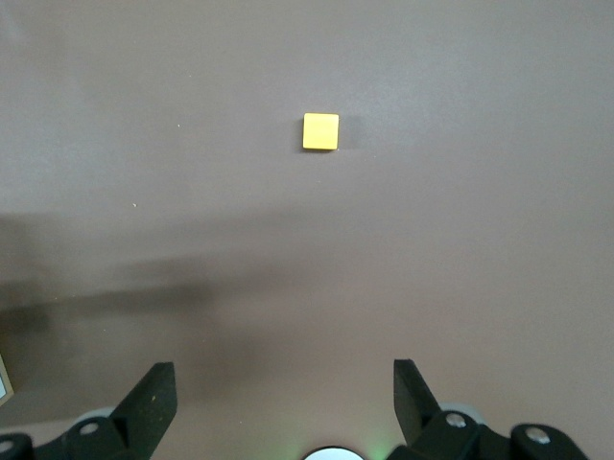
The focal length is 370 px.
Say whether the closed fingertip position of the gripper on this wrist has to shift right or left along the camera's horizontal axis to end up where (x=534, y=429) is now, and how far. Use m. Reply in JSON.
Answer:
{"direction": "right", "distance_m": 0.069}

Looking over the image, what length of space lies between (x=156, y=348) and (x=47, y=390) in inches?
9.29

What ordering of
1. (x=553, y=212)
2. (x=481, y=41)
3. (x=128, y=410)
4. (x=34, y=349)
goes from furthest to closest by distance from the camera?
(x=34, y=349) → (x=553, y=212) → (x=481, y=41) → (x=128, y=410)

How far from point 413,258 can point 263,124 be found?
0.33 metres

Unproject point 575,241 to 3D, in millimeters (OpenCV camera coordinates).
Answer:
(444, 16, 614)

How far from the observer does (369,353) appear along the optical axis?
664 mm

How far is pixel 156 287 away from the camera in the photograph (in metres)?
0.65

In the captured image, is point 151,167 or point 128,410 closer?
point 128,410

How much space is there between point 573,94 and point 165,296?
29.17 inches

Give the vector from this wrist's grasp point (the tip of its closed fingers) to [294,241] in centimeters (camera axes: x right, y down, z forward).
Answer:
(-1.5, -4.2, 46.2)

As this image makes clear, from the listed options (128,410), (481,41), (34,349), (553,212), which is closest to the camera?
(128,410)

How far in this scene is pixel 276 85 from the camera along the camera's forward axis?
575 millimetres

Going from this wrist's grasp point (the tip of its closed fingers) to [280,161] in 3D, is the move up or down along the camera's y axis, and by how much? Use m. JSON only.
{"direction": "up", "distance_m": 0.173}

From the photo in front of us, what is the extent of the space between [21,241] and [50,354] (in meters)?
0.22

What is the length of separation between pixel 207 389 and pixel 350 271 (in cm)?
34.8

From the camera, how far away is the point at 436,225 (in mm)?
614

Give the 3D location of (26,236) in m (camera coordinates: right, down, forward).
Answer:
(-0.487, 0.008, 0.633)

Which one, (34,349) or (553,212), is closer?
(553,212)

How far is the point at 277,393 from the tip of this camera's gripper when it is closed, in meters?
0.58

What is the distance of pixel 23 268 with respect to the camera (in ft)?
2.12

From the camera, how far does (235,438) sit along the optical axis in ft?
2.32

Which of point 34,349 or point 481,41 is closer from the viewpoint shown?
point 481,41

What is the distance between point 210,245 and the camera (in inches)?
24.79

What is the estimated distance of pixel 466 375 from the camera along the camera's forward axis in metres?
0.67

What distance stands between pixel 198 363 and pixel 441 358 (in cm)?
44.2

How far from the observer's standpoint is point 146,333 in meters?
0.67

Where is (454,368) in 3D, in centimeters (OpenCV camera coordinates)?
(26.2, 24.8, 66.7)
